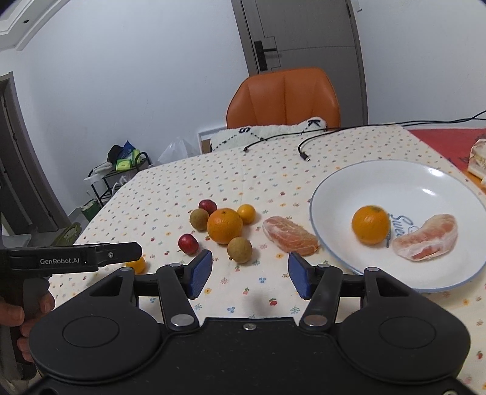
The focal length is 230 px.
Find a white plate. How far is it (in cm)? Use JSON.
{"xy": [414, 192], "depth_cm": 23.3}
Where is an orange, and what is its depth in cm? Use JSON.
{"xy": [225, 224], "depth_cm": 24.6}
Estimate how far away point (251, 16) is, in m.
1.230
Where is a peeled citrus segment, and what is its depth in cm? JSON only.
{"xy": [289, 236], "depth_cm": 22.0}
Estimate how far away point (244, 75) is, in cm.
149.9
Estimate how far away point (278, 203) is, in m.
0.305
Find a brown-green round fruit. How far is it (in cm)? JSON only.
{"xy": [200, 217], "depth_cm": 28.4}
